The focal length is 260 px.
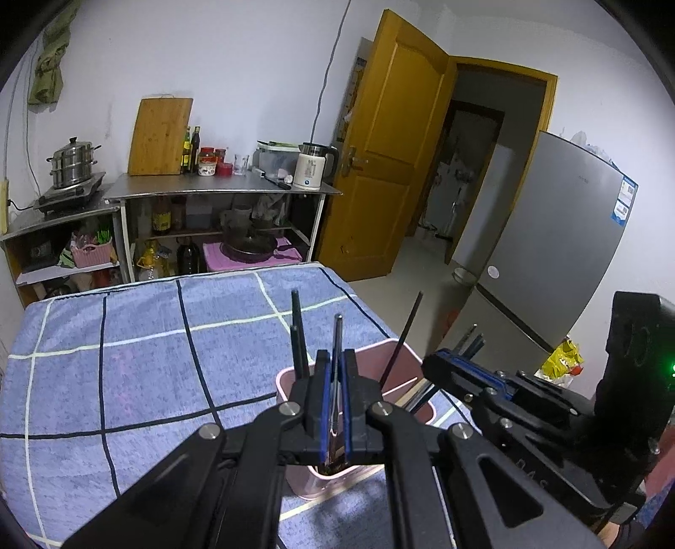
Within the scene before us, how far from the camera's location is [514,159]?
1.957 m

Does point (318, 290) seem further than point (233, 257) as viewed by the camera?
No

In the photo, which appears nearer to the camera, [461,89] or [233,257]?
[233,257]

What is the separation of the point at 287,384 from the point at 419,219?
352.5 cm

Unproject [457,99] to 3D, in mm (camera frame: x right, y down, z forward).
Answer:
(1521, -2345, 2281)

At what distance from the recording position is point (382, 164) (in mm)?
1504

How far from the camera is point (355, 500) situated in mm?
229

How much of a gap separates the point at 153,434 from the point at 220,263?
1.130m

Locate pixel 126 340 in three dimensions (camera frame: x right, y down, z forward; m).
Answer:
(-0.333, 0.081, 0.314)

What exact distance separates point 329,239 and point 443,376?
5.033 ft

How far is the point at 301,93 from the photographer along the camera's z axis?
4.171 feet

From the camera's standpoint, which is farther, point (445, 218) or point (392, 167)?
point (445, 218)

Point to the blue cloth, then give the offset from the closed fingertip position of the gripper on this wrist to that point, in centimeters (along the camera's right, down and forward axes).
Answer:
(127, 359), offset (-31.1, 7.0, 15.8)

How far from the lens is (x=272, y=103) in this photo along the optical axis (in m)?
1.223

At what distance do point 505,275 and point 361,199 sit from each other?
0.998m

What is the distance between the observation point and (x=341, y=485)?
0.241m

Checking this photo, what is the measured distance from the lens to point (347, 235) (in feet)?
5.572

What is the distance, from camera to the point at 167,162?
1.044 metres
